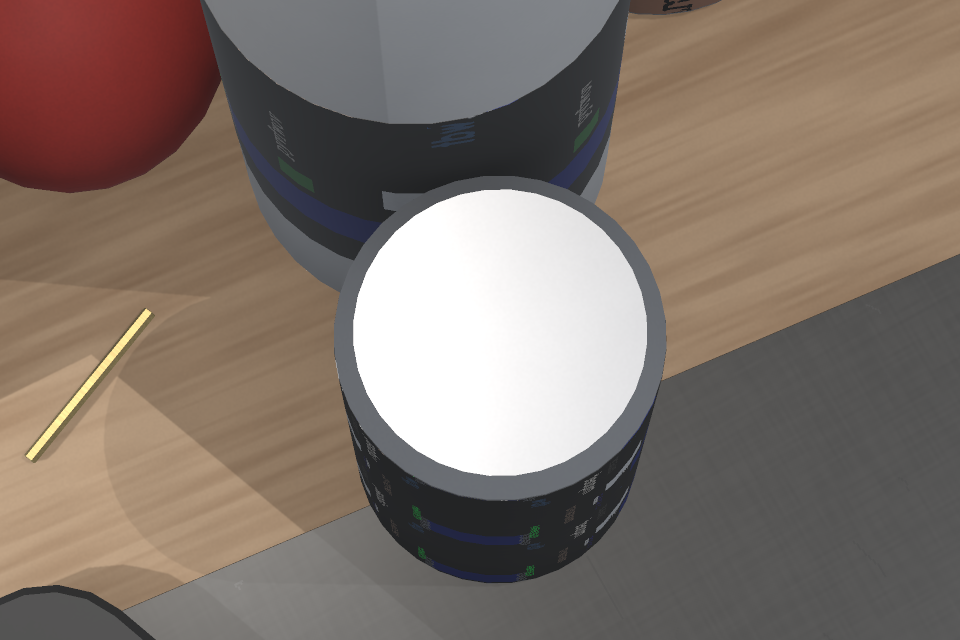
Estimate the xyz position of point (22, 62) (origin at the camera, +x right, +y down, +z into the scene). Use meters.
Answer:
(-0.101, -0.057, 0.667)

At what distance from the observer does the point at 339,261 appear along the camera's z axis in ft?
2.262

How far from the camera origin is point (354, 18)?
20.20 inches

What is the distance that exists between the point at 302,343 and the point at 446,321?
0.129 meters

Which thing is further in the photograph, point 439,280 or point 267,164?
point 267,164

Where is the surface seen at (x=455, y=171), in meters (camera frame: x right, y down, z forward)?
(-0.005, -0.030, 0.604)

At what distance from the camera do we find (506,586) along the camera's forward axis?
0.707 meters

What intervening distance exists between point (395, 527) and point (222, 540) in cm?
5.0

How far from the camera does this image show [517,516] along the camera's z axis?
0.611 m

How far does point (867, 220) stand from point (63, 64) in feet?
0.646

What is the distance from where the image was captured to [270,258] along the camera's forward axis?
0.724m

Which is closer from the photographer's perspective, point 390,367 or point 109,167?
point 390,367

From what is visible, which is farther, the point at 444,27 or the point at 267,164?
the point at 267,164

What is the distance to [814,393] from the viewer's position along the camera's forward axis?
2.353ft

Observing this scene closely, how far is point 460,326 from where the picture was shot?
1.951ft

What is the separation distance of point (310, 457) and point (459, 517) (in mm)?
103

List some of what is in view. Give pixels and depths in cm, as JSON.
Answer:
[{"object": "can", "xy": [499, 374], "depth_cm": 59.3}]

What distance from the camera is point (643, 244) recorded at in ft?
2.378
